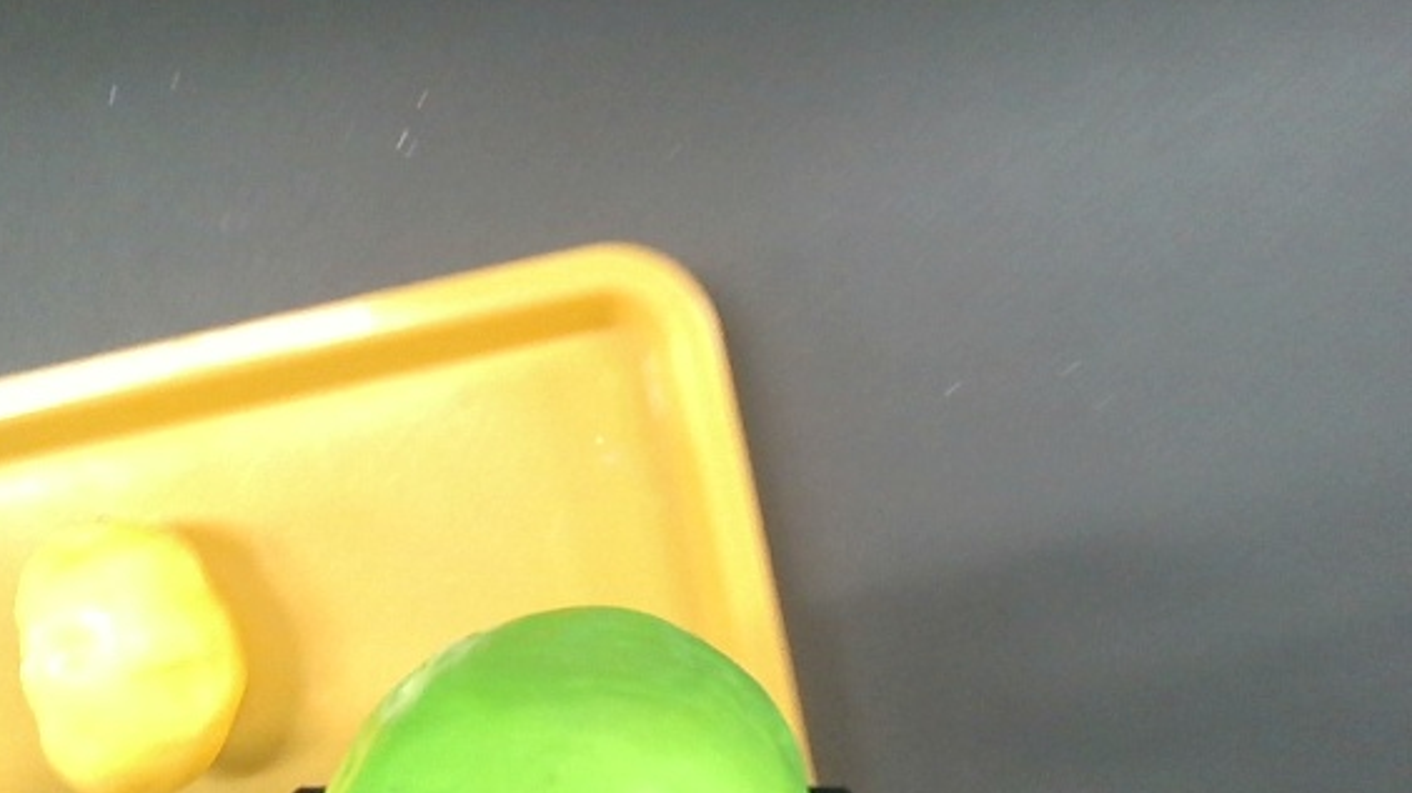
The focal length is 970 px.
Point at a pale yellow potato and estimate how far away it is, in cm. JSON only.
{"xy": [128, 641], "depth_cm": 28.9}
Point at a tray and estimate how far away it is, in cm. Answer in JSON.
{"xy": [401, 469], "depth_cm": 34.9}
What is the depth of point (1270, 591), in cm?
35.6
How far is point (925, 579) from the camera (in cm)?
35.5
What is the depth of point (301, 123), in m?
0.345
